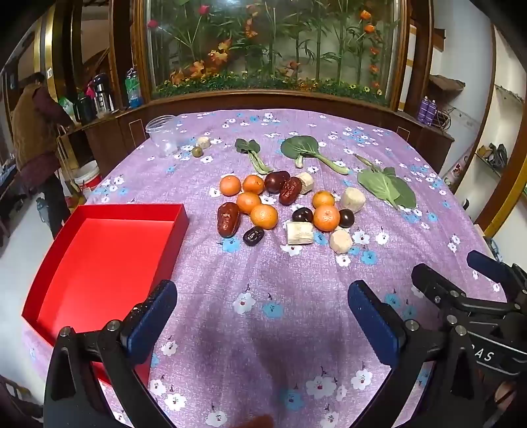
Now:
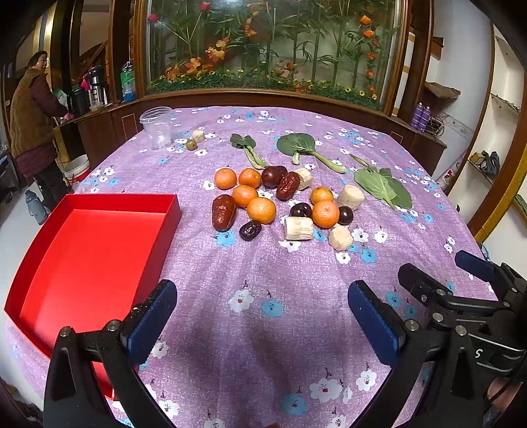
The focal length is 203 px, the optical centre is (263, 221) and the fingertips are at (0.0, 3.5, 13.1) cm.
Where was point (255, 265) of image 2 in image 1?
[257, 270]
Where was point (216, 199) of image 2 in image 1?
[221, 207]
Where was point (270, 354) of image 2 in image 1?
[270, 353]
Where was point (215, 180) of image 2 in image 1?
[220, 187]
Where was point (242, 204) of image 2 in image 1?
[246, 210]
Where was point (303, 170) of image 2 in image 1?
[305, 174]
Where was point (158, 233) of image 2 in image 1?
[166, 241]
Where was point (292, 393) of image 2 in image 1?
[289, 389]
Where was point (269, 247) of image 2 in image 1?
[270, 252]
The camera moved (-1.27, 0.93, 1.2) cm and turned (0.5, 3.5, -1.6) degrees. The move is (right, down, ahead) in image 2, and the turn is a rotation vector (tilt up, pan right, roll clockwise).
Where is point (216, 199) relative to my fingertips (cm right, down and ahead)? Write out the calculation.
Match in image 1: (221, 207)
Lens distortion: small
Without the rotation = (221, 207) rotated by (-0.5, -3.5, 1.6) degrees = (208, 207)
Parallax in x = 208 - 216 = -8 px, too small to triangulate
Depth ≈ 24.9 cm
Right of the camera = (x - centre x) * depth / focal length = (216 - 263) * 24.9 / 203 = -5.8 cm
Down from the camera = (y - centre y) * depth / focal length = (199 - 221) * 24.9 / 203 = -2.7 cm
Offset = (right, down, depth) - fingertips = (-5.8, -2.7, 24.9) - (0.0, 3.5, 13.1) = (-5.8, -6.2, 11.8) cm
Between the fingers? no
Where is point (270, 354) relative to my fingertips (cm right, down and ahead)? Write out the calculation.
Match in image 1: (270, 353)
Lens distortion: significant, but it mostly cancels in the depth
Without the rotation = (270, 353) rotated by (-0.5, -3.5, 1.6) degrees = (254, 356)
Parallax in x = 254 - 270 = -16 px
Pixels from centre = 254 - 263 = -9 px
Depth = (focal length * move right - pixels from centre * move ahead) / parallax = (203 * (-1.27) - (-9) * 1.2) / (-16) = (-257.81 - (-10.8)) / (-16) = -247.01 / (-16) = 15.4 cm
Right of the camera ≈ 0.7 cm
Down from the camera ≈ 12.0 cm
Offset = (right, down, depth) - fingertips = (0.7, 12.0, 15.4) - (0.0, 3.5, 13.1) = (0.7, 8.5, 2.3) cm
Between the fingers? no
